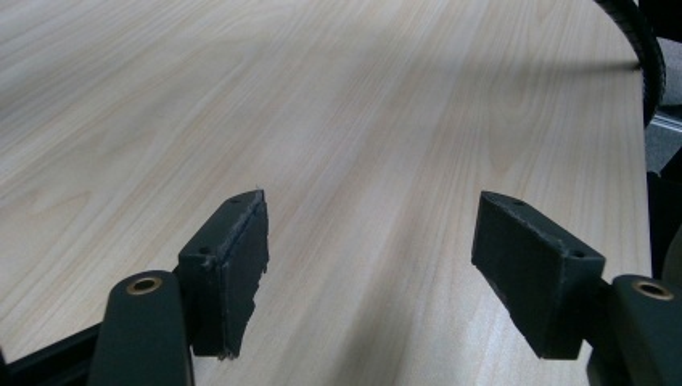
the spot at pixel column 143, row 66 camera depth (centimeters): 20.8
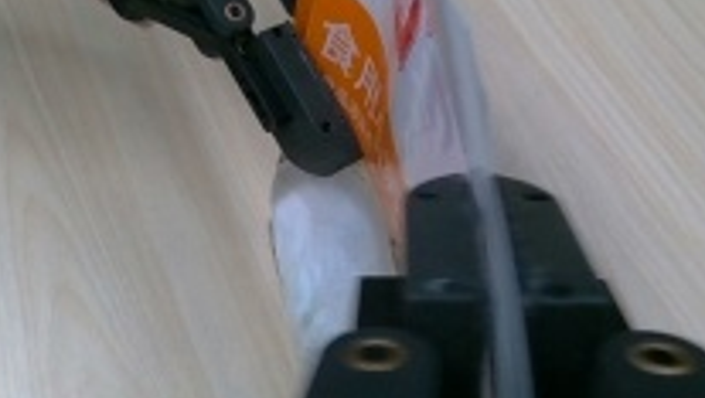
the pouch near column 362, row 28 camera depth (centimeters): 16.4
